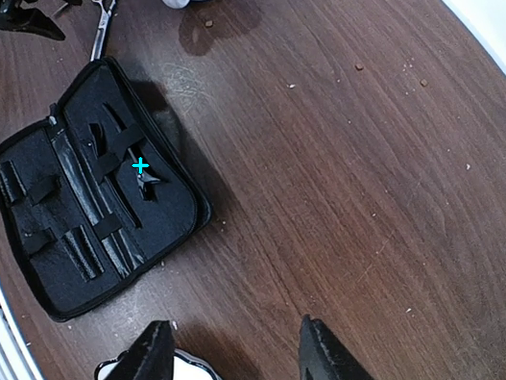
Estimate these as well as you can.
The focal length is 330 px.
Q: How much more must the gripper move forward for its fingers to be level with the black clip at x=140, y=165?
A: 20.1 cm.
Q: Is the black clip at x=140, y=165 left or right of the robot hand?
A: Left.
